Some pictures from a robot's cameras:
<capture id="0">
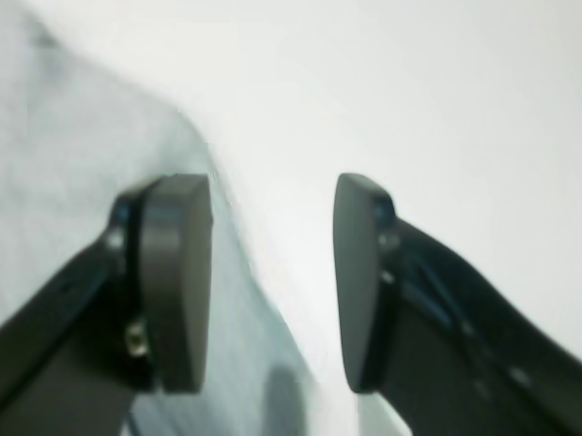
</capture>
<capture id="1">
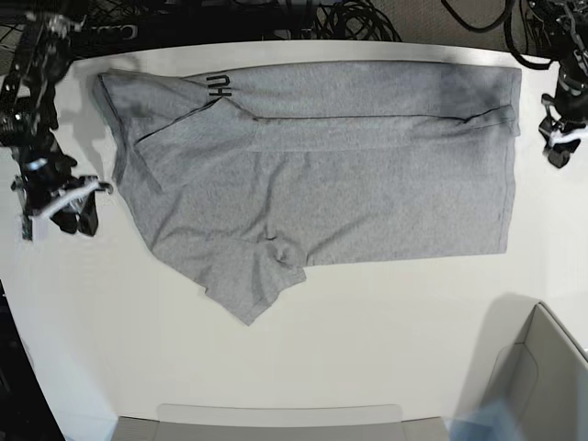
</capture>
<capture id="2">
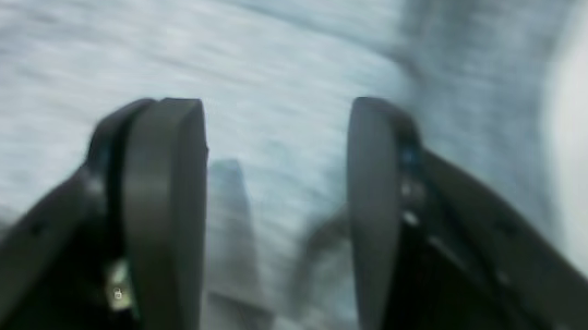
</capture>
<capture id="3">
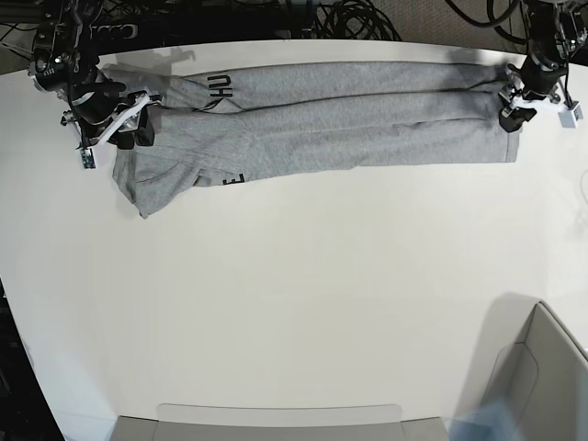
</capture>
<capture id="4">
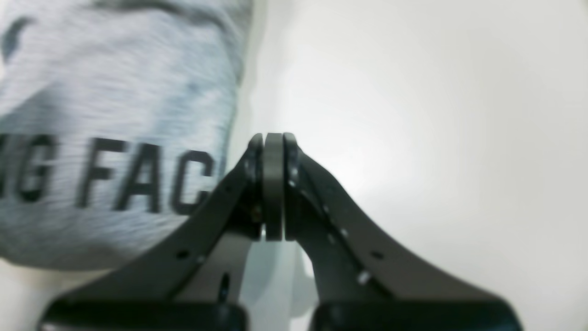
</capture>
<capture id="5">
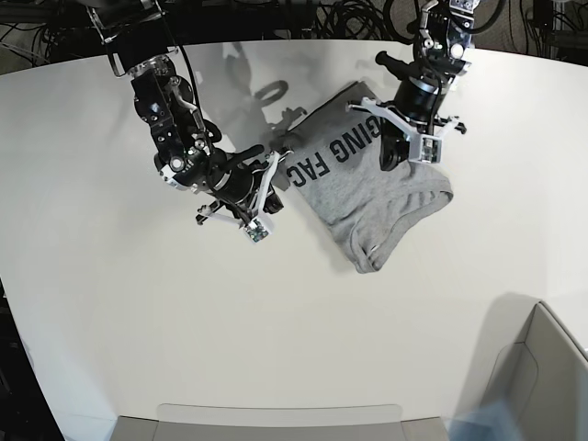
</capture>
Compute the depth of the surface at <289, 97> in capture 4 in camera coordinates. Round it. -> About 17 centimetres.
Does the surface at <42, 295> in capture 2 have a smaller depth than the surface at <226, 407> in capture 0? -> Yes.
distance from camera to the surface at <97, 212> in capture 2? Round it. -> About 8 centimetres.
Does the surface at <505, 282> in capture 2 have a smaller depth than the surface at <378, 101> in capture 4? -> Yes.
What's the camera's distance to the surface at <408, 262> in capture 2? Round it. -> About 8 centimetres.
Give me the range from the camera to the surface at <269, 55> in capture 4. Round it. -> About 17 centimetres.
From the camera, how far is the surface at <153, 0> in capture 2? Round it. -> About 17 centimetres.
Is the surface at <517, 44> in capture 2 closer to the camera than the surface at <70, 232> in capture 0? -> Yes.
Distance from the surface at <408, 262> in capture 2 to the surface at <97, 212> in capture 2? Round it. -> About 4 centimetres.
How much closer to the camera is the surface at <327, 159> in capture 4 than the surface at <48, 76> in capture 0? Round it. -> 16 centimetres.
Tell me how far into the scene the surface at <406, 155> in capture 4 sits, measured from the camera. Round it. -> About 16 centimetres.
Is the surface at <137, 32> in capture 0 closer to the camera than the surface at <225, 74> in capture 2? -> No.
